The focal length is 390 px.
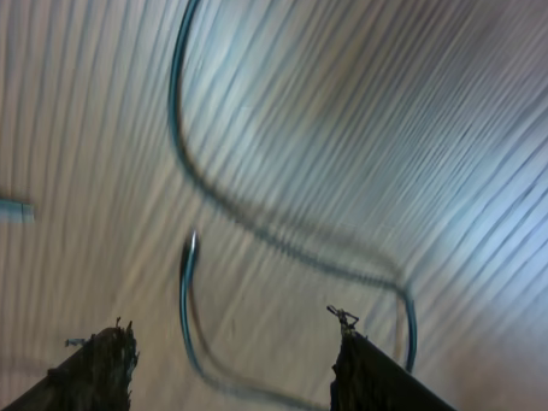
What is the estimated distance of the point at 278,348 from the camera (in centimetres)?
29.0

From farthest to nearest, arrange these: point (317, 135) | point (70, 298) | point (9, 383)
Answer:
point (9, 383) > point (70, 298) > point (317, 135)

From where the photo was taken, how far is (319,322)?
277 mm

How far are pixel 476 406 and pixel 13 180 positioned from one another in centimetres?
36.7

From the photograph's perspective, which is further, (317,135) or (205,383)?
(205,383)

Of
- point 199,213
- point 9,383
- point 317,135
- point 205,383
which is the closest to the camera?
point 317,135

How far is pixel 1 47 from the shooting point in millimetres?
214

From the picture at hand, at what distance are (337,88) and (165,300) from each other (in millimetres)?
186

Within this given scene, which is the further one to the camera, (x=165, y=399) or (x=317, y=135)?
(x=165, y=399)

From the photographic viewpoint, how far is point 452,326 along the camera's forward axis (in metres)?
0.271

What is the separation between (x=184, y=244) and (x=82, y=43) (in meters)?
0.135

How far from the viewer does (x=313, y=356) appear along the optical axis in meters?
0.290

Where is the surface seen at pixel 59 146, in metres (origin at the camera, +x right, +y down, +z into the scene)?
(-0.136, -0.038, 0.236)

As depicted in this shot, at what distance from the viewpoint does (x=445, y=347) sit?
27.9 centimetres

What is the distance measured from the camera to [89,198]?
0.249 m

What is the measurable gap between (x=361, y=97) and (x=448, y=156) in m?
0.059

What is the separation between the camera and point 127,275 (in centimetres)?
27.3

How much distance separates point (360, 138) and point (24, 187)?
0.220m

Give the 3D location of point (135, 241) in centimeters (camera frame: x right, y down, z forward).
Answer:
(-9.5, 2.5, 26.1)

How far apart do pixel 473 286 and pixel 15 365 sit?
0.370m

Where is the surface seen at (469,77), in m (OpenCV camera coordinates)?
(0.099, -0.065, 0.208)

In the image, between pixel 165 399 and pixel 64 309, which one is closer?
pixel 64 309

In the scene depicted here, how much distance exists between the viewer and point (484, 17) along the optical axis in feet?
0.646
